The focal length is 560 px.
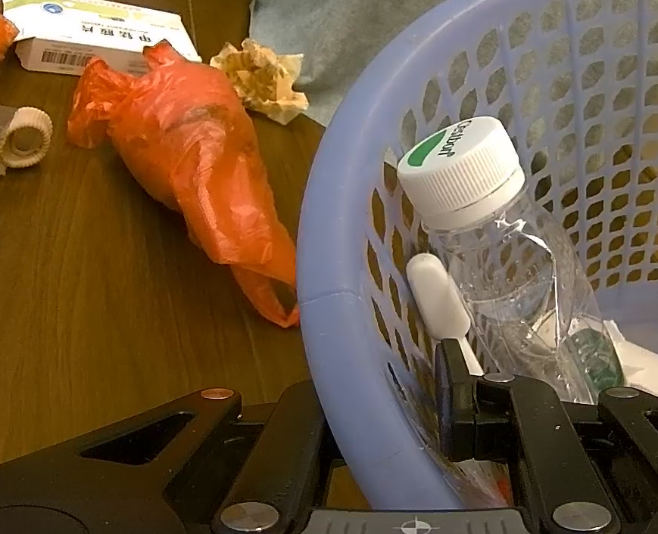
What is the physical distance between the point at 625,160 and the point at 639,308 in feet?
0.297

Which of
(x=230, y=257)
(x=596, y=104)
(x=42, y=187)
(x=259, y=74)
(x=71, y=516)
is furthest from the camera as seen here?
(x=259, y=74)

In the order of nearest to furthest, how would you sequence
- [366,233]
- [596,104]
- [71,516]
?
[71,516]
[366,233]
[596,104]

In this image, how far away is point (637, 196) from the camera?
0.727 feet

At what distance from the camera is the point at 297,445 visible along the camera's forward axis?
77 mm

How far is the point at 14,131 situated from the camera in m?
0.237

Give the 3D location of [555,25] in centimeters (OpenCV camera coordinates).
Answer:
(7.2, -7.8, 16.1)

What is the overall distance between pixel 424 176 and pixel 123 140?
196 mm

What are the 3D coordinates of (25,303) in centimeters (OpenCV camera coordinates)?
(-12.5, 1.7, 20.9)

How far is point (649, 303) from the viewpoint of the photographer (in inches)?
10.01

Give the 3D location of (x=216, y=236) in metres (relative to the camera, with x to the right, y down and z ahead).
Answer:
(-0.045, -0.012, 0.227)

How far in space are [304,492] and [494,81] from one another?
139 millimetres

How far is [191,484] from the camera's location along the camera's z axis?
0.069m

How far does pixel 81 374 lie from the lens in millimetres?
203

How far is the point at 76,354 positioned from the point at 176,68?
150 millimetres

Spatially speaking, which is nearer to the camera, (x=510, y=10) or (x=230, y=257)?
(x=510, y=10)

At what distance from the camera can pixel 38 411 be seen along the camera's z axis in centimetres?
18.3

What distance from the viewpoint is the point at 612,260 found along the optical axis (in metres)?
0.242

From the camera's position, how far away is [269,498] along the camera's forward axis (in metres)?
0.063

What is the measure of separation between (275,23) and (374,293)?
0.452 m

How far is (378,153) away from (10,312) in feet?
0.548

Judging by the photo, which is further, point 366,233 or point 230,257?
point 230,257
